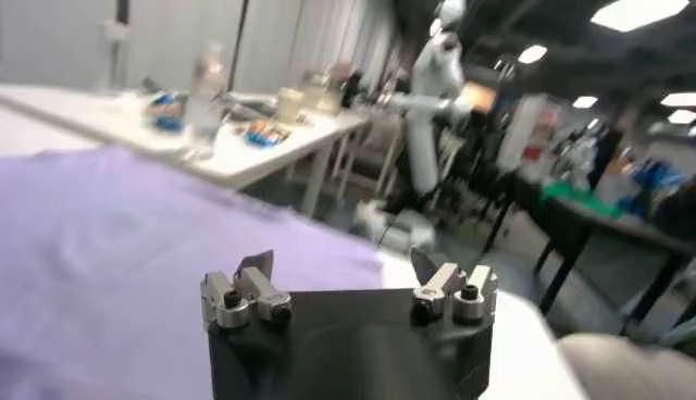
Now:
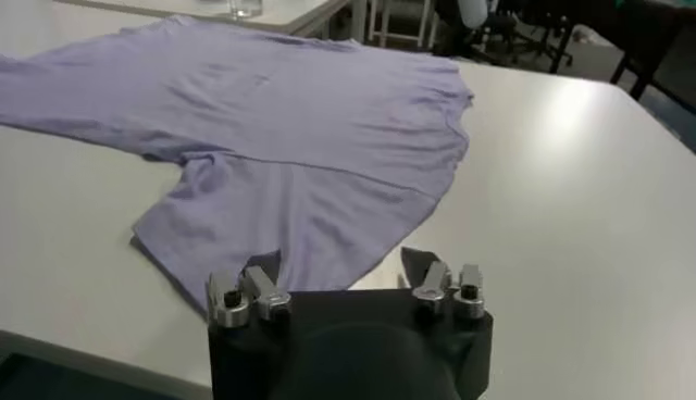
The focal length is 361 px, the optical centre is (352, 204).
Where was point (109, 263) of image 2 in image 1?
out of view
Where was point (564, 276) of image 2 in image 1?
out of view
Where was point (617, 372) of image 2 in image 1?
out of view
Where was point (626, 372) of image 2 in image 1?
out of view
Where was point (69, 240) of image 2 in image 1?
out of view
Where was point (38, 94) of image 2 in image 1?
out of view
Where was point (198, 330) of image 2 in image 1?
out of view
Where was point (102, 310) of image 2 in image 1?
out of view
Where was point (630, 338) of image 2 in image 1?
out of view
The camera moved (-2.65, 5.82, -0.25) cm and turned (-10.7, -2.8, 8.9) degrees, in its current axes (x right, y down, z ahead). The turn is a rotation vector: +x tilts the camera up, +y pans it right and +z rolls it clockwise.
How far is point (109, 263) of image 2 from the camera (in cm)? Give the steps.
Match in image 1: out of view, so can't triangulate
Depth by eye ≈ 23.0 cm
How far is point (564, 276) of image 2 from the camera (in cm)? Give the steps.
Match in image 1: out of view, so can't triangulate
Depth by eye ≈ 24.7 cm
